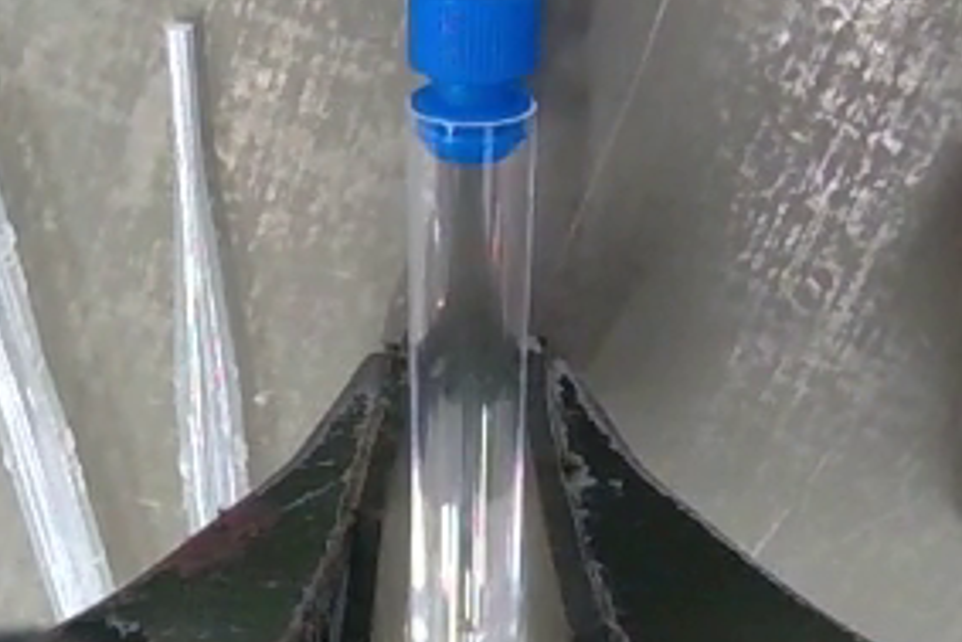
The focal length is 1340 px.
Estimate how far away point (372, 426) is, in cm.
11.5
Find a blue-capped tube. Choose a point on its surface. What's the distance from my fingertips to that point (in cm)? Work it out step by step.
Where the fingertips would meet: pixel (472, 375), depth ≈ 14.9 cm
Blue-capped tube: pixel (474, 15), depth ≈ 12.3 cm
Forward = object depth - fingertip depth = 12.3 - 14.9 = -2.6 cm
Right of the fingertips ≈ 0.1 cm
Down from the fingertips ≈ -3.7 cm
Distance = √(forward² + right² + down²) = √((-2.6)² + 0.1² + (-3.7)²) = 4.5 cm
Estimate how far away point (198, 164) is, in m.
0.143
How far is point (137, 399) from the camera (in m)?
0.155
